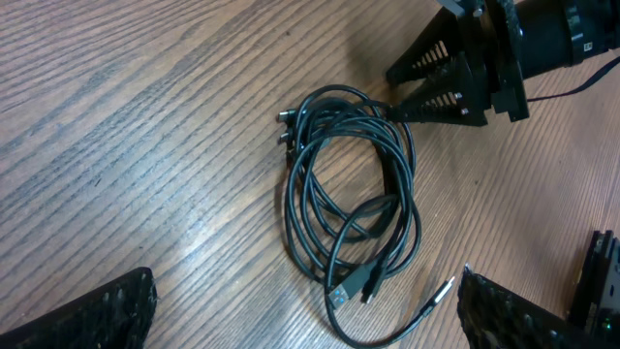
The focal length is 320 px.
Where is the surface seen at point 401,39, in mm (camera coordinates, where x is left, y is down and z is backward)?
(-98, -146, -339)

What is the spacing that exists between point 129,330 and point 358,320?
0.201m

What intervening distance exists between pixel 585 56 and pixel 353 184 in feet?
0.612

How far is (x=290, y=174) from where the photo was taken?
0.772 feet

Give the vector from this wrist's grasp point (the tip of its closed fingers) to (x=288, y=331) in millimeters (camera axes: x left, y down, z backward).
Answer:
(15, 77, -127)

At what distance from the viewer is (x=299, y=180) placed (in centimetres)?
24.7

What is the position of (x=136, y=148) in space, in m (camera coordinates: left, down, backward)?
(0.112, -0.017, -0.201)

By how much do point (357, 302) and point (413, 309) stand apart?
59 mm

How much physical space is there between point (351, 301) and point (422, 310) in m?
0.073

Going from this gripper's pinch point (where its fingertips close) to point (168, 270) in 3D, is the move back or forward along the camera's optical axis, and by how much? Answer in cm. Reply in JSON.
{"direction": "forward", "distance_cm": 10.1}

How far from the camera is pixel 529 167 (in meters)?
0.402

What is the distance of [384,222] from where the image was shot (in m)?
0.271

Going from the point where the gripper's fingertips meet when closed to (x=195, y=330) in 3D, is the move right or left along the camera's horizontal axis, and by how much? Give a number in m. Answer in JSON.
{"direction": "left", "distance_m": 0.072}

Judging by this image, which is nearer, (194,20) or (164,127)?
(164,127)

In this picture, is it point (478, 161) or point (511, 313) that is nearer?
point (511, 313)

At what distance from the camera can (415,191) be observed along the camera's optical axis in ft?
0.995

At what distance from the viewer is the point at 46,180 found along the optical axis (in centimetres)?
17.7

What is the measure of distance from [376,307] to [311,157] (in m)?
0.135

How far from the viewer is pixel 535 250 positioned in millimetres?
373

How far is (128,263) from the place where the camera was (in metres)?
0.187

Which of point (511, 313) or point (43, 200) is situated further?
point (43, 200)

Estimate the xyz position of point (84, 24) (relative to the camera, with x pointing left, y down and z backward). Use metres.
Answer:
(0.147, -0.097, -0.202)

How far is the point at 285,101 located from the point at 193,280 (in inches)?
5.92

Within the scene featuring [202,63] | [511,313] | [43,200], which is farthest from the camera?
[202,63]

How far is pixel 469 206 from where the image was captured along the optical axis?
13.17 inches

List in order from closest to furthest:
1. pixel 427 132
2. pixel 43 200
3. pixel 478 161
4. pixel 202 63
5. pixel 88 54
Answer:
1. pixel 43 200
2. pixel 88 54
3. pixel 202 63
4. pixel 427 132
5. pixel 478 161

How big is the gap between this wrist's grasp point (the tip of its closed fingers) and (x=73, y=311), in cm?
5.8
